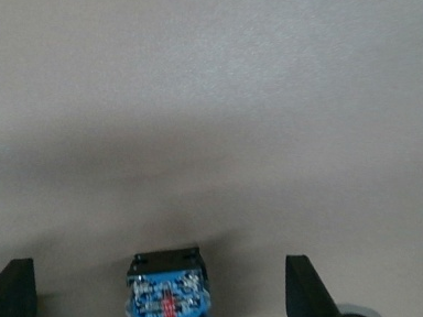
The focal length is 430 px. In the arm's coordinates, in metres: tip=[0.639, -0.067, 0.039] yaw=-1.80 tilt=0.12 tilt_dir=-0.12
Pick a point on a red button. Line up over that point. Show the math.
Red button: at (168, 305)
Spot straight below the gripper: (167, 231)
Offset right in the picture: about 0.001 m
Offset up in the picture: about -0.022 m
Picture right, in the arm's axes = (cos(yaw), sin(yaw)) = (cos(-1.80), sin(-1.80)) = (-0.227, -0.974)
Picture up, in the arm's axes = (-sin(yaw), cos(yaw)) = (0.974, -0.227)
Move = offset right * picture right + offset up * picture up = 0.001 * (-0.227, -0.974) + (-0.022) * (0.974, -0.227) = (-0.022, 0.004) m
Goal = tip + move = (0.639, -0.067) + (-0.022, 0.004) = (0.617, -0.063) m
Length of the move = sqrt((-0.022)^2 + 0.004^2) = 0.022 m
Lined up already (within 0.02 m)? 0.022 >= 0.02, so no
